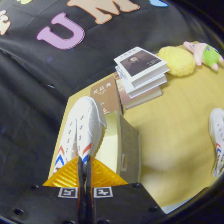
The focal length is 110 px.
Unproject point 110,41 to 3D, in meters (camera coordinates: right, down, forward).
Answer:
(0.025, -0.544, 0.614)

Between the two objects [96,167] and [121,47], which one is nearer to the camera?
[96,167]

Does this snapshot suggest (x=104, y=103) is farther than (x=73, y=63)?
No

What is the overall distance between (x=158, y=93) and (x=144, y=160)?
27.8 centimetres

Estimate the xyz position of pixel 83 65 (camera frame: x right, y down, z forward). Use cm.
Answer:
(-19.7, -41.1, 75.9)

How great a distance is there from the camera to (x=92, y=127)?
0.147 m

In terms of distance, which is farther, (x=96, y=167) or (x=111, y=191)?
(x=96, y=167)

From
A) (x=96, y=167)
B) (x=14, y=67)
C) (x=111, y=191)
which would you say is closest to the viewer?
(x=111, y=191)

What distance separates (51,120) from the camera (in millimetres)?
781

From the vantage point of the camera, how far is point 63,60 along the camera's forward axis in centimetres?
70.1

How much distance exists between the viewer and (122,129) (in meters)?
0.235

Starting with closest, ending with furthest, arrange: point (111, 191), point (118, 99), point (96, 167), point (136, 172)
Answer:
point (111, 191)
point (96, 167)
point (136, 172)
point (118, 99)

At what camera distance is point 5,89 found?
49.9 cm

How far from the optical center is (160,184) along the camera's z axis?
0.235 m

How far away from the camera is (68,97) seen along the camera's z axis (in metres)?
0.982

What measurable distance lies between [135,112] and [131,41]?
0.573 meters

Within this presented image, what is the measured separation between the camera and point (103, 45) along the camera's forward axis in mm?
638

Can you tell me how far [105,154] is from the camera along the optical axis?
0.370 meters

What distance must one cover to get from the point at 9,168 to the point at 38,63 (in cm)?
93.6

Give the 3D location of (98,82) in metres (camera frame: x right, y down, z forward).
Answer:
(-0.084, -0.230, 0.721)

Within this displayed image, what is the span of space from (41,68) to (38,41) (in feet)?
0.895

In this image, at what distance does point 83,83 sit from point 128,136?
0.774 meters
